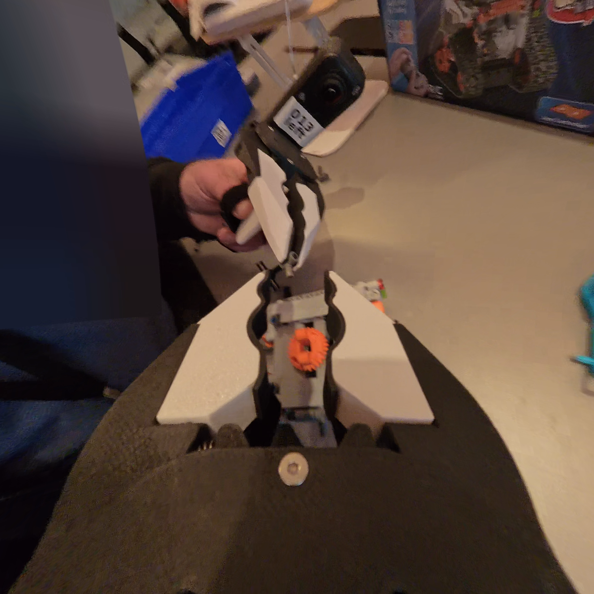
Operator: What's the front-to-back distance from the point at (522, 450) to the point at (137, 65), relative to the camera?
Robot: 4223 mm behind.
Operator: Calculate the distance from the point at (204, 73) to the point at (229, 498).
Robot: Estimated: 787 mm.
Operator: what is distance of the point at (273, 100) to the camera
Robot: The camera is 565 mm from the point at (273, 100).
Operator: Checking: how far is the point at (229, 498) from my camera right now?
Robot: I'd estimate 45 mm.
